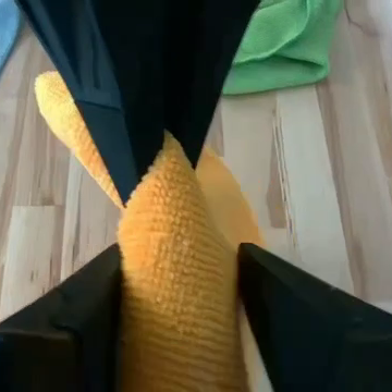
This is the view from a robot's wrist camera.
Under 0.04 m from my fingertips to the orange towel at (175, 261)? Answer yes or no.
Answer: Yes
